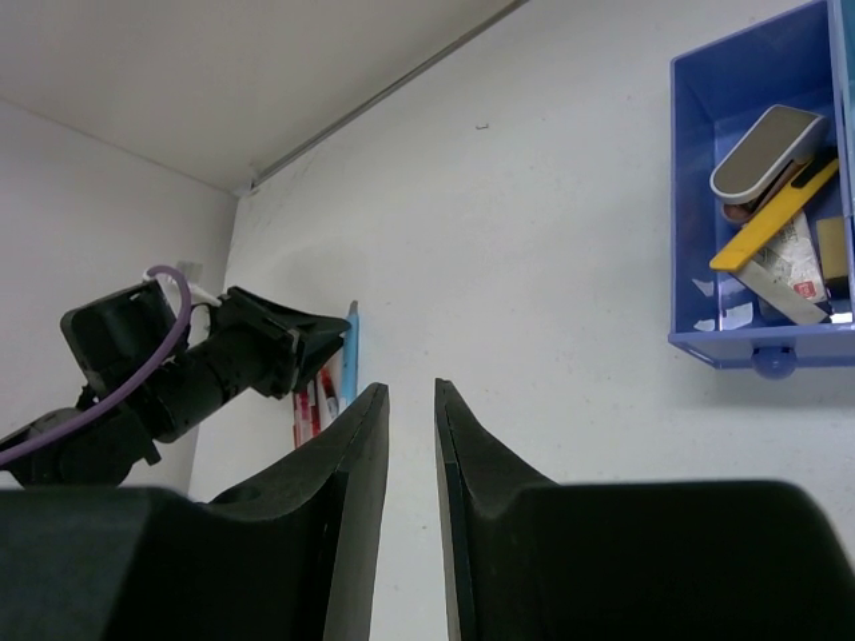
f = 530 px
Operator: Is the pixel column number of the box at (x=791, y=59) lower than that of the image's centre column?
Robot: no
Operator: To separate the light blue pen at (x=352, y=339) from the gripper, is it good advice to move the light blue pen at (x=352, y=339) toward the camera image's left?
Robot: yes
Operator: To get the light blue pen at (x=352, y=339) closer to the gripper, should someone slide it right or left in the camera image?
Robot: right
